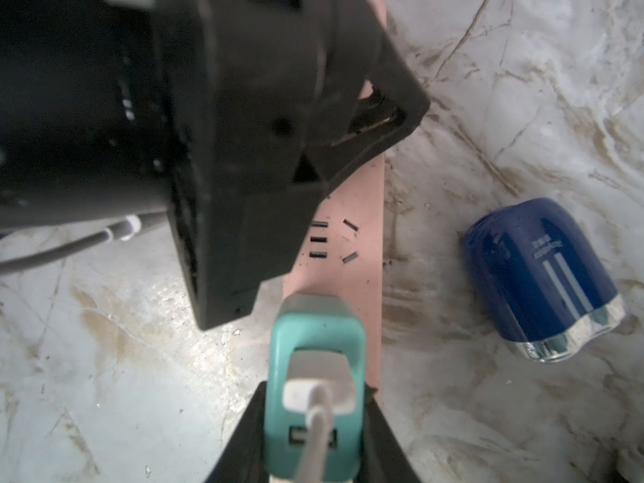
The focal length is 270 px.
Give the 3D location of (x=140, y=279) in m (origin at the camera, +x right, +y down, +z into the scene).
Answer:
(-0.099, 0.020, 0.144)

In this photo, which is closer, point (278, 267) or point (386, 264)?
point (278, 267)

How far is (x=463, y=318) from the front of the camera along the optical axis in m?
0.157

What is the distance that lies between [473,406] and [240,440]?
14.2cm

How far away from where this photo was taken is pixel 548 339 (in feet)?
0.418

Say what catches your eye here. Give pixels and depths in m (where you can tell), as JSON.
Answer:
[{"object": "pink power strip", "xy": [353, 250], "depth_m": 0.117}, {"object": "teal charger plug", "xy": [316, 334], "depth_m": 0.075}, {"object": "white cable", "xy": [314, 435]}]

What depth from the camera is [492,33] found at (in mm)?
166

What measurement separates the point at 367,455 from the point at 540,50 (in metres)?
0.222

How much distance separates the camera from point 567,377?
0.525 feet

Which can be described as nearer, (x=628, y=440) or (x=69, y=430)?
(x=69, y=430)

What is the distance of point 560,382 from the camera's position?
160 millimetres

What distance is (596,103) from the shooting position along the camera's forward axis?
17.0cm

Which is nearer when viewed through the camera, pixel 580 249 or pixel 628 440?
pixel 580 249

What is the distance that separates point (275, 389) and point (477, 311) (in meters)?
0.132

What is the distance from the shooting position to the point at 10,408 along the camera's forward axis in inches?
5.35

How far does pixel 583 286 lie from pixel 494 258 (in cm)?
3.7

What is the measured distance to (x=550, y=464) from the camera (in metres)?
0.157

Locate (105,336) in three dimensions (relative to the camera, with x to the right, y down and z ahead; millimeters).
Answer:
(-117, 48, 141)
